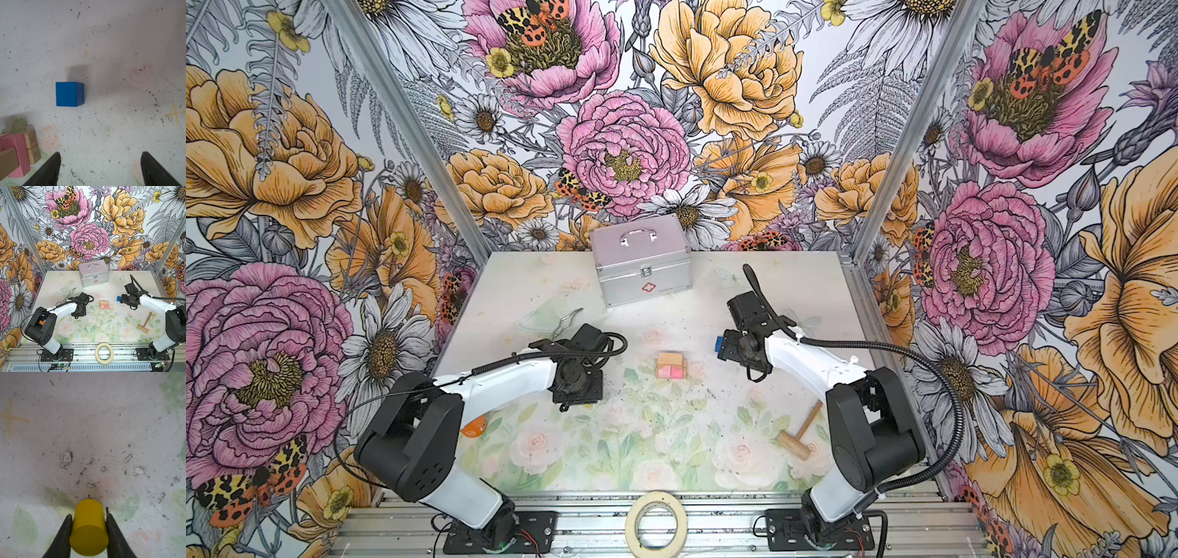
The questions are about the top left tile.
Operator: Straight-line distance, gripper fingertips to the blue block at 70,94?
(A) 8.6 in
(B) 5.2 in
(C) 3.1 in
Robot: C
